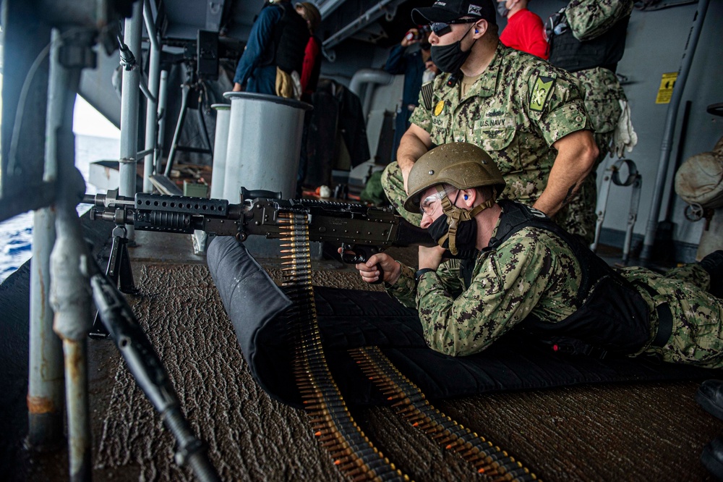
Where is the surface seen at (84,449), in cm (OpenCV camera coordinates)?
(-54, 40, 95)

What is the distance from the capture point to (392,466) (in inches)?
52.6

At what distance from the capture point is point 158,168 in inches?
249

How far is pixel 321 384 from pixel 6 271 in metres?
1.63

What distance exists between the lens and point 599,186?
6.17m

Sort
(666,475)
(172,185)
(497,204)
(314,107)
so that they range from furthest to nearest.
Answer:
(314,107), (172,185), (497,204), (666,475)

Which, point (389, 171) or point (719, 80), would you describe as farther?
point (719, 80)

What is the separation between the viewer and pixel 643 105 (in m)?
5.68

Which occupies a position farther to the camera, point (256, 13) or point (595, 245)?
point (256, 13)

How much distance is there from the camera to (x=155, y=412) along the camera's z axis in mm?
1443

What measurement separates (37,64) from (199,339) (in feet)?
4.44

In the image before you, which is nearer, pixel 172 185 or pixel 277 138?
pixel 277 138

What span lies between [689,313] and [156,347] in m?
2.24

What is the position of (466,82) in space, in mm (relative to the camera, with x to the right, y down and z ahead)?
(667, -1007, 3094)

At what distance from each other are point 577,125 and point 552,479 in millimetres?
1911

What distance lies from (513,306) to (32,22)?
1608 millimetres

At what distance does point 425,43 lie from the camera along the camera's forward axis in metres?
7.10

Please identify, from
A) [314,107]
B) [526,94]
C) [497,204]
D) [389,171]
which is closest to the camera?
[497,204]

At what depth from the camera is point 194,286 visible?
271 centimetres

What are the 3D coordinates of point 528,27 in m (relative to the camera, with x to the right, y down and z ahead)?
(1.32, -1.69, 3.87)

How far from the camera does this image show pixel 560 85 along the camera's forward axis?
2686 millimetres

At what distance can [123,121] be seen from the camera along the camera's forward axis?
10.3 ft

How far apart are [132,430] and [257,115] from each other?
8.85ft
